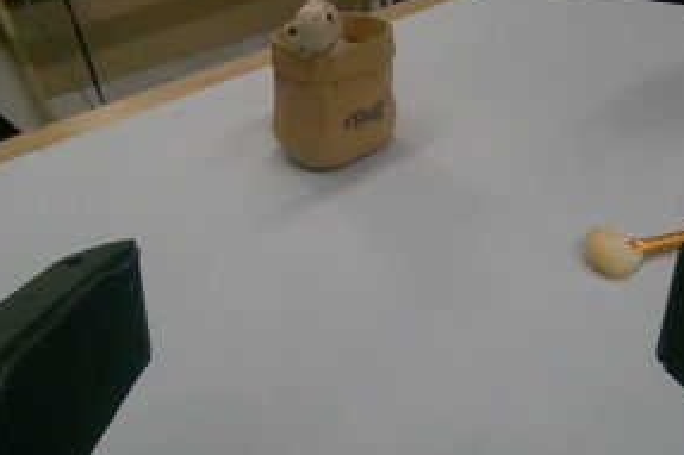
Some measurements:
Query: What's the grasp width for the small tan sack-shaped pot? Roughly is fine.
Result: Just about 3 inches.
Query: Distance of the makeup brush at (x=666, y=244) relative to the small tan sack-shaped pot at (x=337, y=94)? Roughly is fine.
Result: Just about 8 inches.
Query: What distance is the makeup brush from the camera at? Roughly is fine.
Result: The depth is 10 inches.
